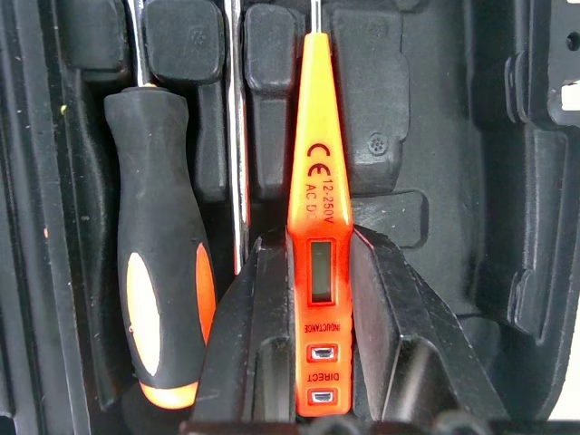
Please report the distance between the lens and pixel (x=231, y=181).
~9.5 cm
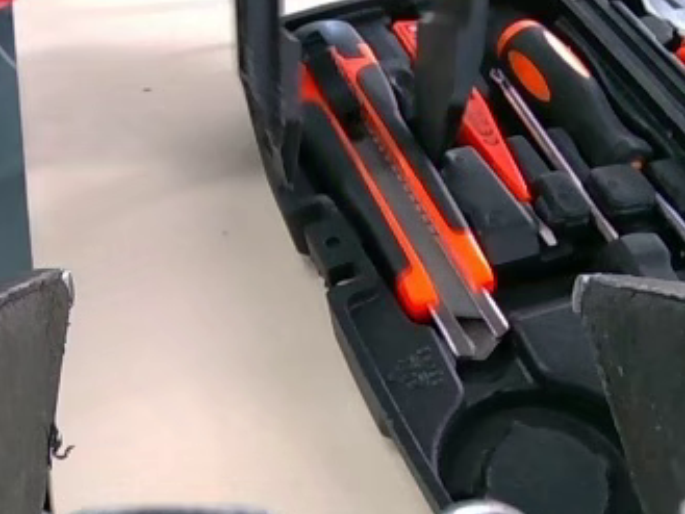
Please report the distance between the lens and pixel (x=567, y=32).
~27.2 cm
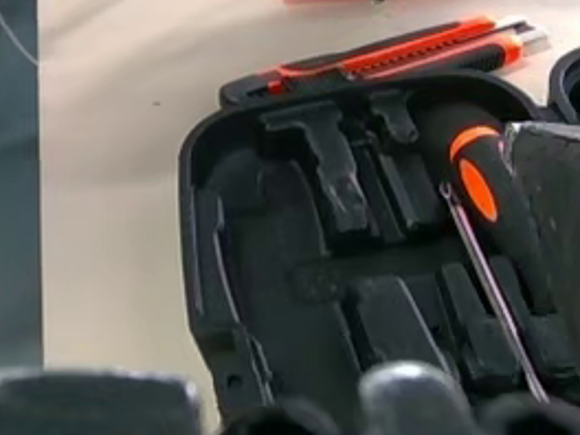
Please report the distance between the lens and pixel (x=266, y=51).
~37.8 cm
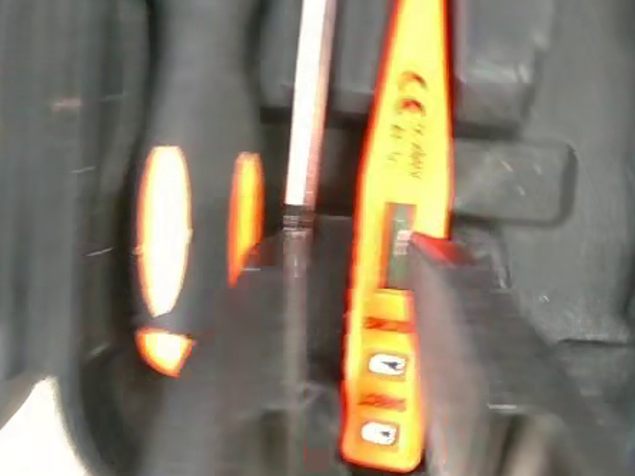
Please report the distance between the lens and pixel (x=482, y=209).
~13.0 cm
